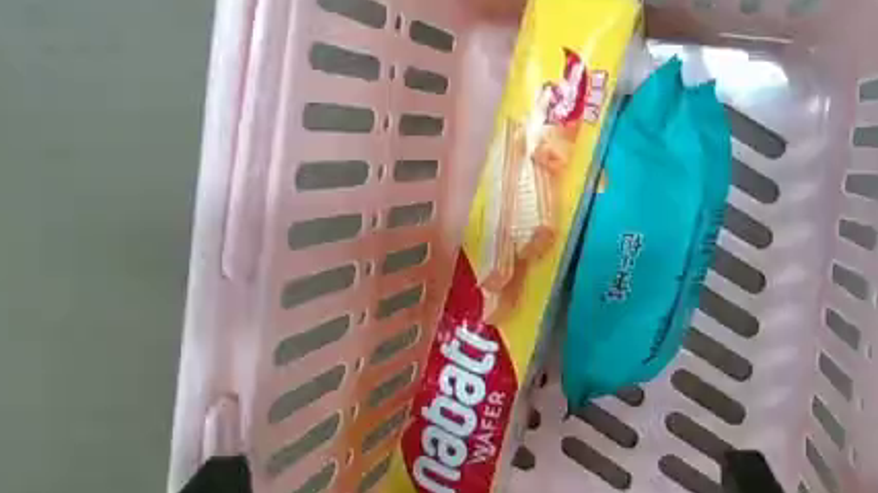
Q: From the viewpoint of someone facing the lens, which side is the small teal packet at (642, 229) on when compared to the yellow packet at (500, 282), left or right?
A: Left.
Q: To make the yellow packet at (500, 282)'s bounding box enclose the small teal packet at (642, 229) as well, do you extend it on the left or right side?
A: Right.
